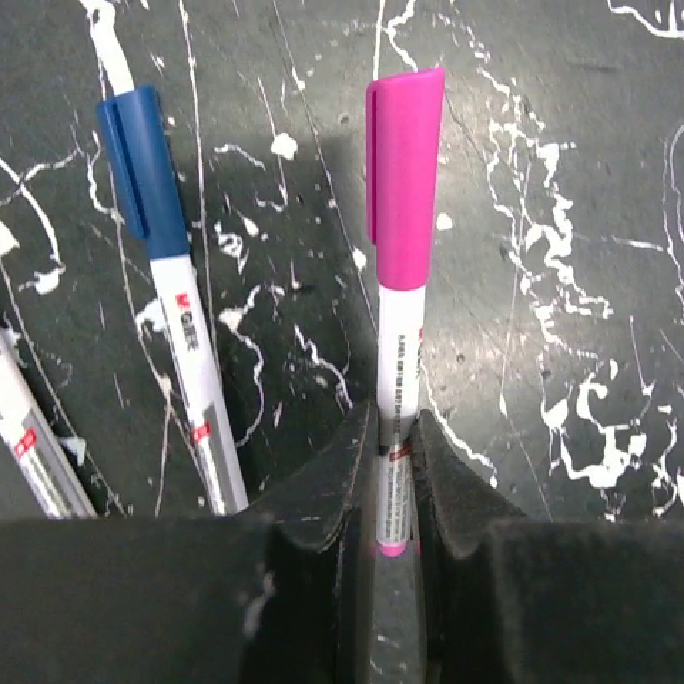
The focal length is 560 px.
Side to side, the width of the purple cap seen at x=403, y=103 is about 12 mm.
The length of the purple cap seen at x=403, y=103 is about 40 mm.
The depth at the purple cap seen at x=403, y=103 is 91 mm.
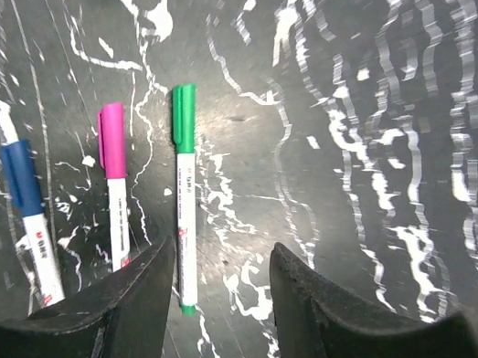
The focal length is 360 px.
The depth at the purple cap is 196 mm.
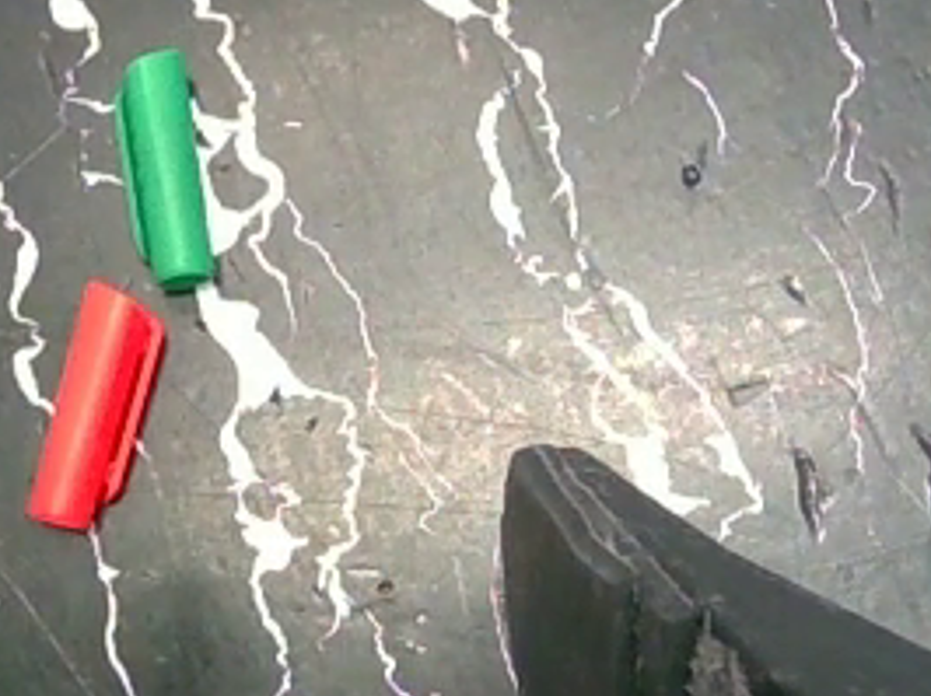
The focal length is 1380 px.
The depth at the green cap seen at x=155, y=131 is 243 mm.
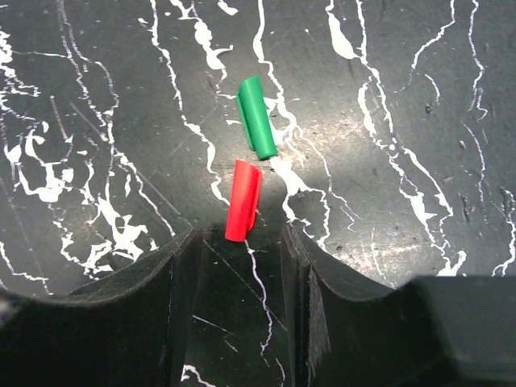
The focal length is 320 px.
The depth at the red cap seen at x=247, y=176 is 164 mm.
